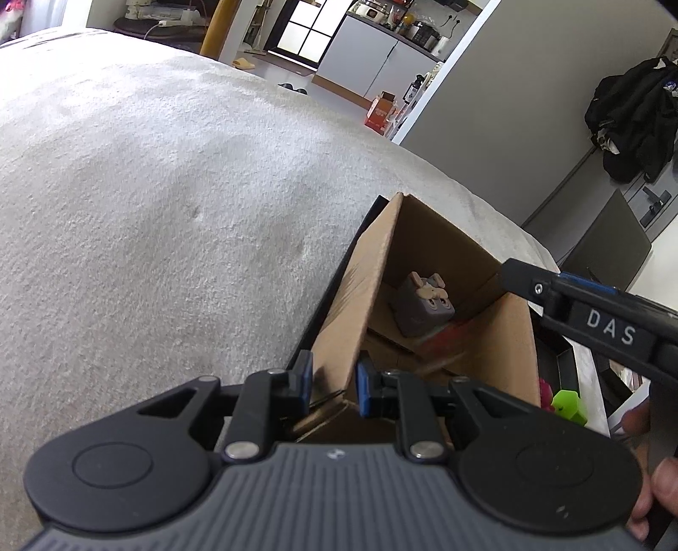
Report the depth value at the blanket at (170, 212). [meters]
The blanket at (170, 212) sits about 0.262 m away.

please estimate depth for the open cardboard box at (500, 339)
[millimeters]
Its depth is about 262 mm.

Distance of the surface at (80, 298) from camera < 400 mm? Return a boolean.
true

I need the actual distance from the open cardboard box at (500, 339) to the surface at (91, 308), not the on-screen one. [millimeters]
Estimated: 344 mm.

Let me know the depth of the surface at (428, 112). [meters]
Around 1.400 m.

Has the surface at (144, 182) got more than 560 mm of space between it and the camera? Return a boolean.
false

